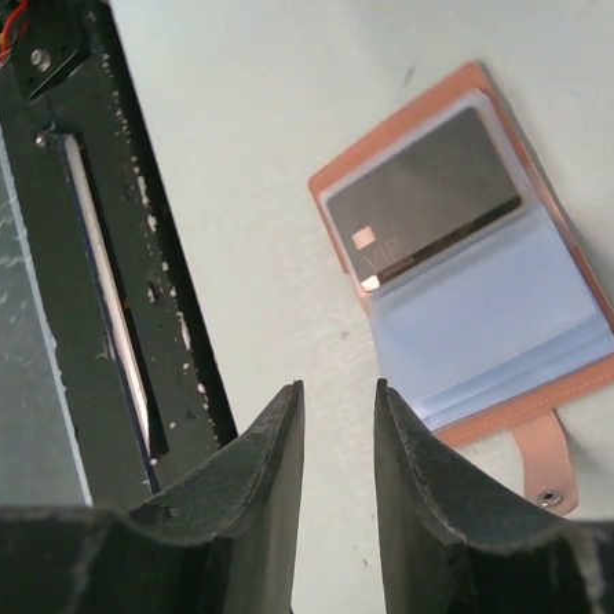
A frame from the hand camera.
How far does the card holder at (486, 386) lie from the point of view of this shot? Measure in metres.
The camera is 0.261 metres from the card holder at (486, 386).
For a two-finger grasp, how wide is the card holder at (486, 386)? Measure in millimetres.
102 millimetres or so.
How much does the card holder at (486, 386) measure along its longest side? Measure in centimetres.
I'd guess 19.0 centimetres.
